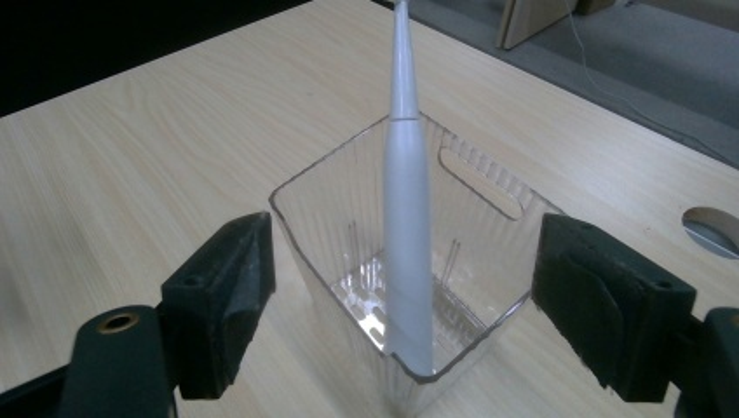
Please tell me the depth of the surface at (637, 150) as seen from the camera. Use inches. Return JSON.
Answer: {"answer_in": 13.6}
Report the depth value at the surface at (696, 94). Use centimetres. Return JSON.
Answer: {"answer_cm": 144.8}
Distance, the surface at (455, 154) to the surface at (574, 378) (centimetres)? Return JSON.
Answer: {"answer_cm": 15.5}
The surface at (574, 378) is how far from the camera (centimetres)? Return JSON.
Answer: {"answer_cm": 22.4}
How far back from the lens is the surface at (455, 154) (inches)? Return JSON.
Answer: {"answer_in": 7.4}
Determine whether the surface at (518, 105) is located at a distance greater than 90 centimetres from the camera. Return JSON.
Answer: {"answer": false}
